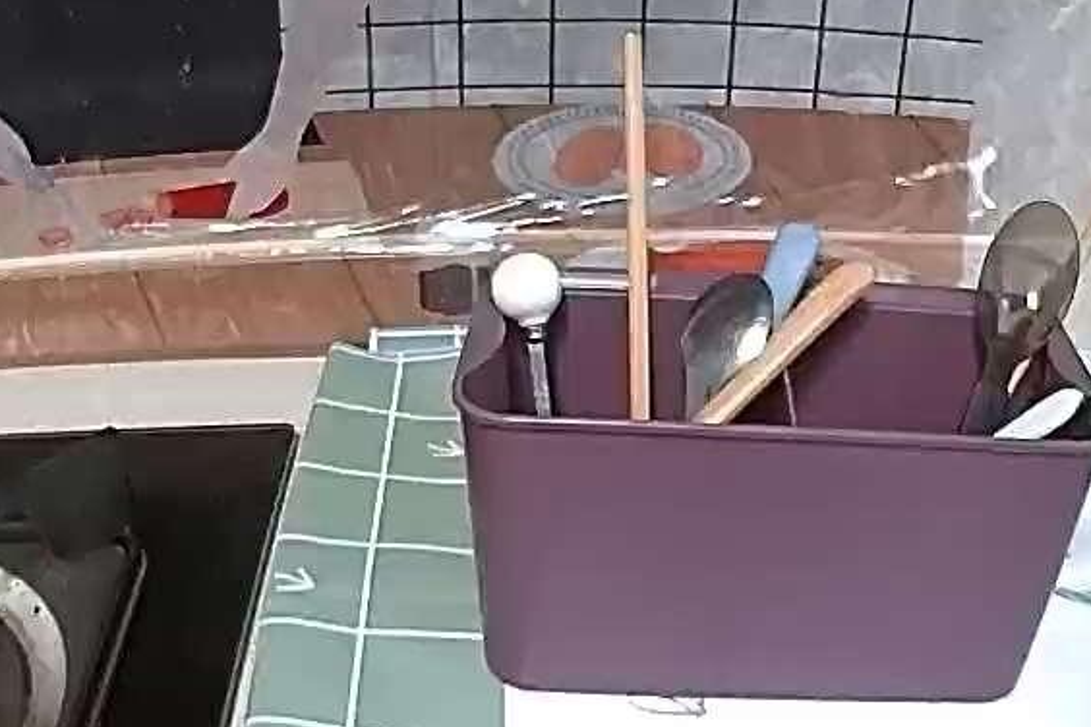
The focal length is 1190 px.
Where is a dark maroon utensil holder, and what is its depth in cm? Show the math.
Location: (842, 553)
Endpoints: (466, 479), (1083, 495)
Span in pixels = √((1083 - 466)² + (495 - 479)²) = 617 px
True span ≈ 18.0 cm
Distance = focal length × true span / span in pixels = 1190 × 18.0 / 617 = 34.7 cm
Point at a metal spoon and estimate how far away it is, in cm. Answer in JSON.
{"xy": [724, 335], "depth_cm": 37.4}
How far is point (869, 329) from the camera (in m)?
0.385
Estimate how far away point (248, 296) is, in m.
0.546
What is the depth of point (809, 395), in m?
0.396
